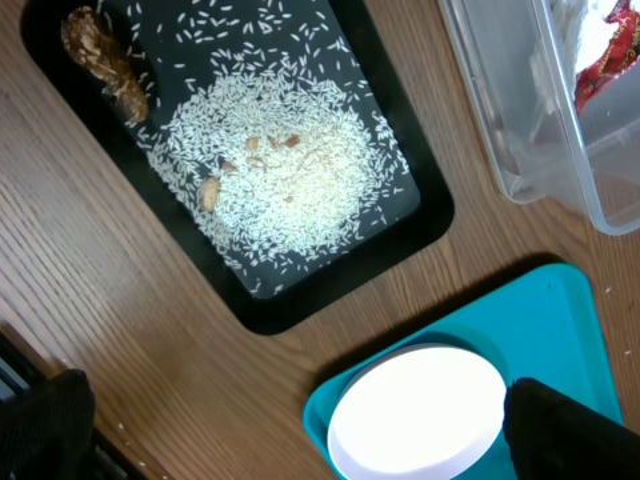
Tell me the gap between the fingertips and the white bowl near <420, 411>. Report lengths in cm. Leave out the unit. 40.0
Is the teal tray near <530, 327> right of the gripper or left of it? right
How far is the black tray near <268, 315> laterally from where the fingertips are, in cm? 2.8 to the left
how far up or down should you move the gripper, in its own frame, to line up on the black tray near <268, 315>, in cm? 14.4 down
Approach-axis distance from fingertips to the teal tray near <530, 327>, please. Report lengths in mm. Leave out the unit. 281
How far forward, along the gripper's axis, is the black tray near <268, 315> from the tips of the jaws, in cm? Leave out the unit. 22.9
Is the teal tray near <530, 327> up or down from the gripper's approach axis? down
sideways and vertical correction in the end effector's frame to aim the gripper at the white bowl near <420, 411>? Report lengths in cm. 12.2 to the right, 28.3 down
